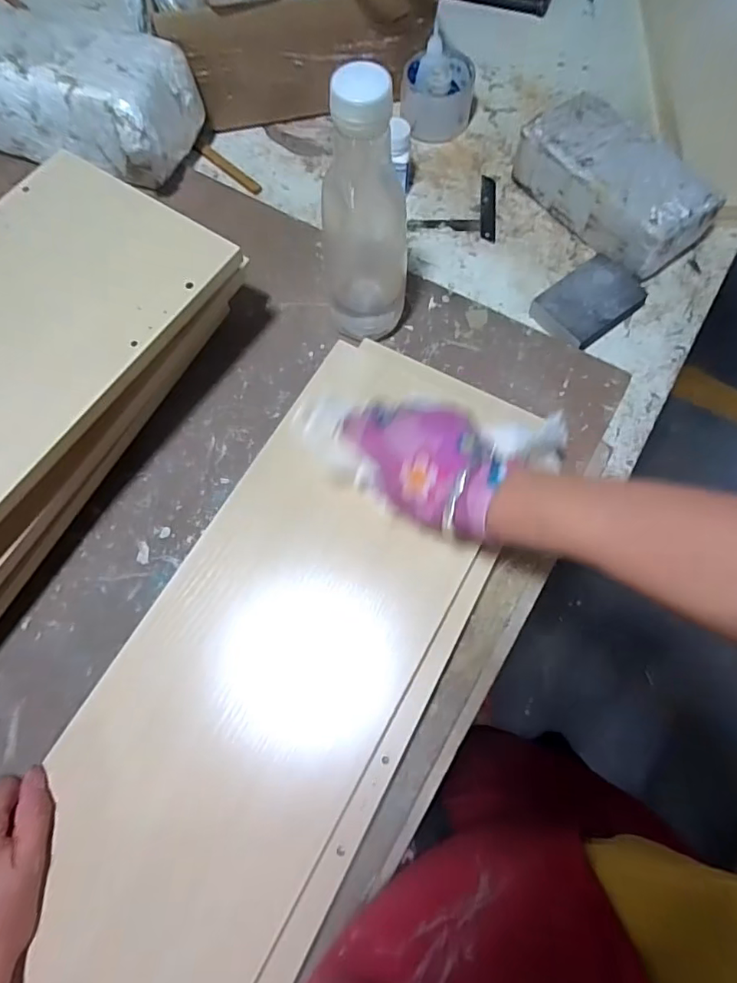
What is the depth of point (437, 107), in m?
0.602
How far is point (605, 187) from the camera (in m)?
0.535
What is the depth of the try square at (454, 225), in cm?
62.2
